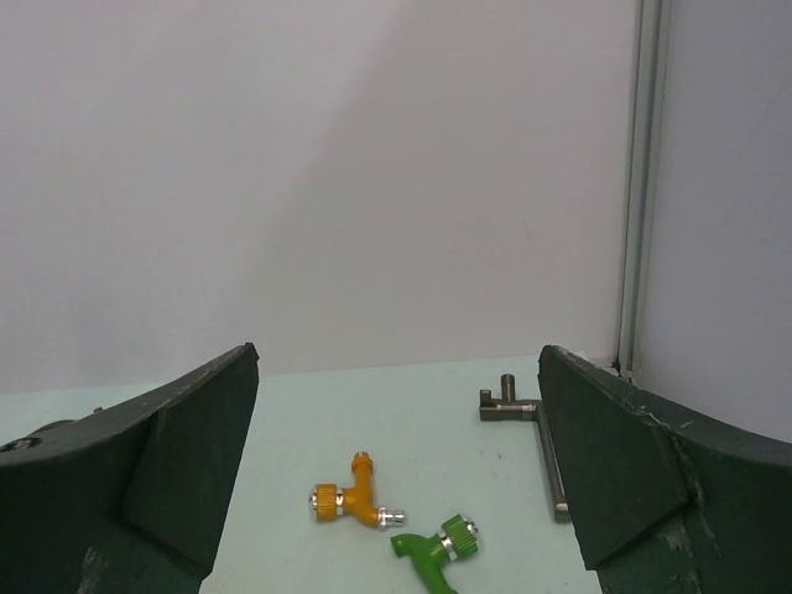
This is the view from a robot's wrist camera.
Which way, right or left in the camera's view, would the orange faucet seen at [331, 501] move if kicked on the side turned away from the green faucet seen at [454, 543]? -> right
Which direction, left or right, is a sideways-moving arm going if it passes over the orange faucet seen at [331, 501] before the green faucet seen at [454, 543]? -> right
